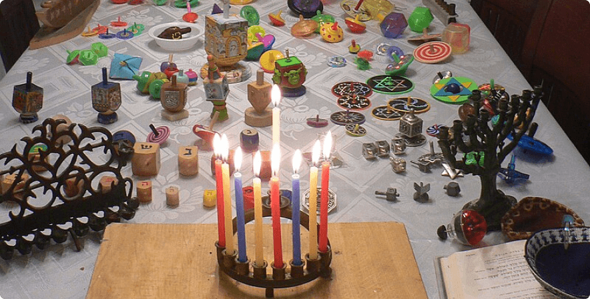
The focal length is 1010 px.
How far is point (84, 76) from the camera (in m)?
1.20
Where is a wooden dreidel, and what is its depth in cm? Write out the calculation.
Pixel: (216, 89)
Edges: (209, 55), (222, 121)
Apparent span = sqrt((222 - 209)**2 + (121 - 55)**2) = 67 px
Real span ~ 7.3 cm
Depth = focal length * real span / apparent span = 1010 * 7.3 / 67 = 110.0 cm
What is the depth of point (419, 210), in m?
0.96
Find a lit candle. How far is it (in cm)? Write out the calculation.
Pixel: (275, 205)
Edges: (274, 145), (278, 267)
Apparent span = sqrt((278 - 274)**2 + (267 - 145)**2) = 122 px
Real span ~ 8.8 cm
Depth = focal length * real span / apparent span = 1010 * 8.8 / 122 = 72.9 cm
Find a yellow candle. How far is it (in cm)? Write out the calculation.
Pixel: (227, 197)
Edges: (224, 134), (229, 253)
Apparent span = sqrt((229 - 224)**2 + (253 - 134)**2) = 119 px
Real span ~ 8.8 cm
Depth = focal length * real span / apparent span = 1010 * 8.8 / 119 = 74.7 cm
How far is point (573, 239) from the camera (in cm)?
84.2
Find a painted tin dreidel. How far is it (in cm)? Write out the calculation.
Pixel: (106, 99)
Edges: (105, 67), (107, 123)
Apparent span = sqrt((107 - 105)**2 + (123 - 67)**2) = 56 px
Real span ~ 6.0 cm
Depth = focal length * real span / apparent span = 1010 * 6.0 / 56 = 108.2 cm
